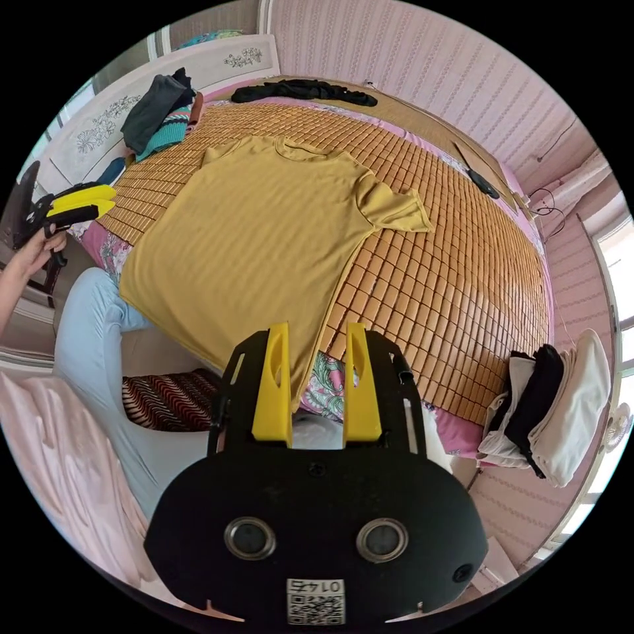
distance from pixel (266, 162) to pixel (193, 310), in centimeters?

Estimated: 38.9 centimeters.

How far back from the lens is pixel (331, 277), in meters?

Close to 0.296 meters.

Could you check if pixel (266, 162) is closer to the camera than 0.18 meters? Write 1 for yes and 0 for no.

0

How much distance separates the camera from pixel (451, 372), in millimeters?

288 millimeters or so.

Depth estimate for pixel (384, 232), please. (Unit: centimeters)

I'd say 32.5 centimeters.

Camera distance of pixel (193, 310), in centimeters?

About 27.1 centimeters from the camera.

